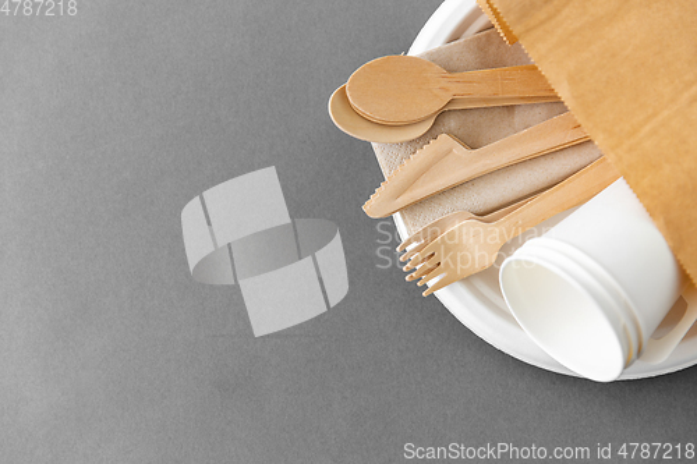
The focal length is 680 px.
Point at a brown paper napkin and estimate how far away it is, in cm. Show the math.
Location: (483, 135)
Edge pixels: (469, 211), (510, 46)
Apparent size = sqrt((510 - 469)^2 + (211 - 46)^2) = 170 px
Physical size ≈ 8.5 cm
Depth = focal length * physical size / apparent size = 680 * 8.5 / 170 = 34.0 cm
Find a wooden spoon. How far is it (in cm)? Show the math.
Location: (407, 130)
Edge pixels: (335, 121), (558, 99)
Apparent size = sqrt((558 - 335)^2 + (121 - 99)^2) = 224 px
Physical size ≈ 11.0 cm
Depth = focal length * physical size / apparent size = 680 * 11.0 / 224 = 33.4 cm
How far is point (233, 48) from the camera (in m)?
0.478
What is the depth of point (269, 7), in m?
0.478
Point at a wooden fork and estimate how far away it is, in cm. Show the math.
Location: (491, 236)
Edge pixels: (407, 277), (614, 169)
Apparent size = sqrt((614 - 407)^2 + (277 - 169)^2) = 233 px
Physical size ≈ 11.2 cm
Depth = focal length * physical size / apparent size = 680 * 11.2 / 233 = 32.7 cm
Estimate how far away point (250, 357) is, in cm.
46.4
